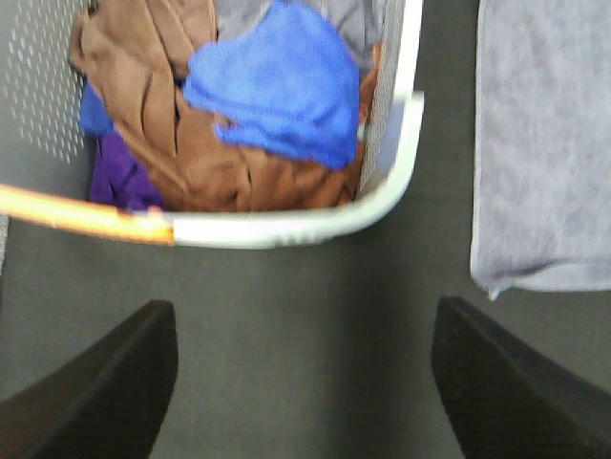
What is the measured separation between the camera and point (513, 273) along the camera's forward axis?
41.6cm

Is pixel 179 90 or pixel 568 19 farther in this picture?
pixel 568 19

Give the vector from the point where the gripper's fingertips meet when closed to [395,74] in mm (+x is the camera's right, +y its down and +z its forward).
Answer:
(57, -115, 171)

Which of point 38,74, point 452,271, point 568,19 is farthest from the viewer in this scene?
point 568,19

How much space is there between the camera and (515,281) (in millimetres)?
415

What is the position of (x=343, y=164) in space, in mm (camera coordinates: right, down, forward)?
(32, -35, 380)

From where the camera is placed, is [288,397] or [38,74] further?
[288,397]

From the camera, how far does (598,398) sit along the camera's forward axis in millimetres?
75

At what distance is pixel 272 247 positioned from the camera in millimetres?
422

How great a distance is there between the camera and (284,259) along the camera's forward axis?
0.42 m

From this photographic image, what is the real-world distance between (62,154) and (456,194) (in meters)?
0.34

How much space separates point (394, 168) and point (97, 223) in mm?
149

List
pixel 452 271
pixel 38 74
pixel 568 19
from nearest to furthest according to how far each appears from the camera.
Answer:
pixel 38 74, pixel 452 271, pixel 568 19

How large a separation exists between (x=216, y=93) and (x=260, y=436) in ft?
0.93

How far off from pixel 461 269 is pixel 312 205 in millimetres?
147

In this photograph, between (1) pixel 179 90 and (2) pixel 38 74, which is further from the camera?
(1) pixel 179 90

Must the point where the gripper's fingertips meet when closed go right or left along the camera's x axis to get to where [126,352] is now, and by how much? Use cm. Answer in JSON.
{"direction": "left", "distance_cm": 3.3}

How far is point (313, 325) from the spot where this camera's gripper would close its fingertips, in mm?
296

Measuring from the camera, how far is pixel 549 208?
42.9 centimetres

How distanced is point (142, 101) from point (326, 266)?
0.21 m

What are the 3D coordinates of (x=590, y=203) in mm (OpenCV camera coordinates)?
(260, -5, 430)

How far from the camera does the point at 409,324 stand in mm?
409

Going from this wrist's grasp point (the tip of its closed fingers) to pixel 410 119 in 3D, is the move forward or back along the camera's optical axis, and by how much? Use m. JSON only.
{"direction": "forward", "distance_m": 0.125}

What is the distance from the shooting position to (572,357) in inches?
15.92

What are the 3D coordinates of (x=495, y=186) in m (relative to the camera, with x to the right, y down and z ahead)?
(0.175, -0.020, 0.433)

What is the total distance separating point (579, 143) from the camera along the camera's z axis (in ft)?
1.45

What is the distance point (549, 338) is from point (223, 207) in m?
0.30
